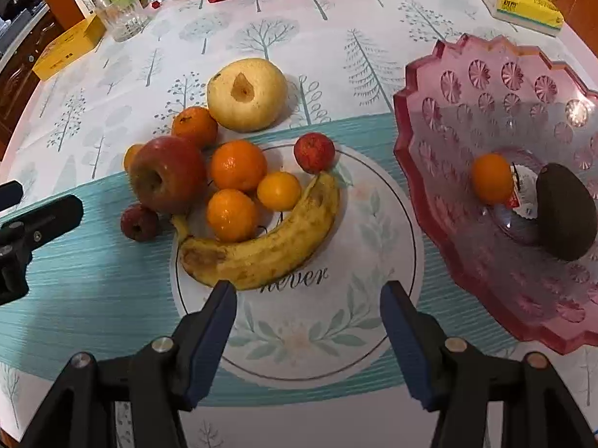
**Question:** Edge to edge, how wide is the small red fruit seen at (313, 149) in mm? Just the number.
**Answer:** 32

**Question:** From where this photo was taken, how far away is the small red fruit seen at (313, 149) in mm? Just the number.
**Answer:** 228

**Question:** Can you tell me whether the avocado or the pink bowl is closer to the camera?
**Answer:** avocado

